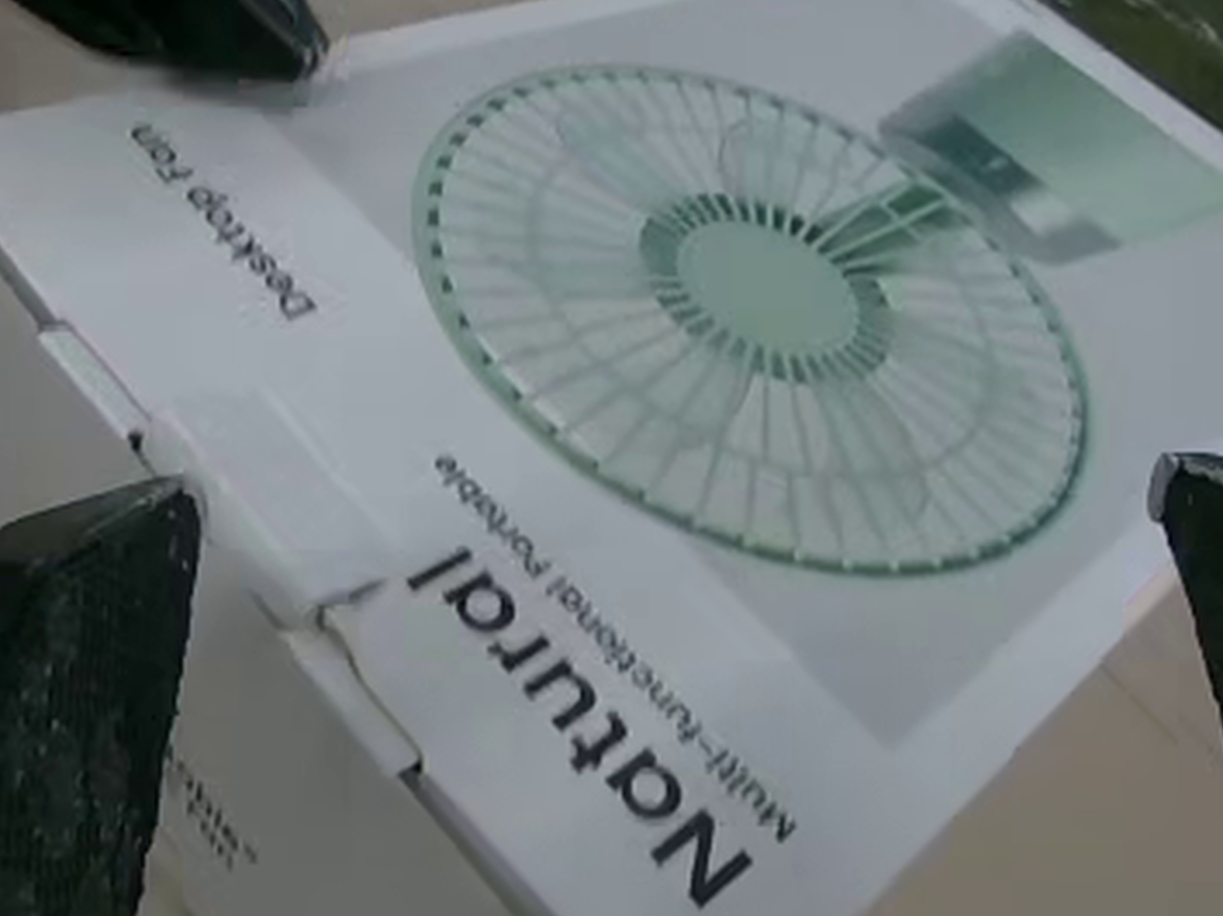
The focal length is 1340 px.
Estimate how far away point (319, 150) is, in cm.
19.7
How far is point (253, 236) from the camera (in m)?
0.180
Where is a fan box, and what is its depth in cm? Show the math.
Position in the image: (665, 375)
Edges: (264, 96), (967, 800)
Size in the image = √((967 - 264)² + (800 - 96)²) = 995 px
Real size ≈ 13.8 cm
Distance from the camera = focal length · real size / size in the image = 1340 · 13.8 / 995 = 18.6 cm
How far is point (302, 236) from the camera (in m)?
0.184
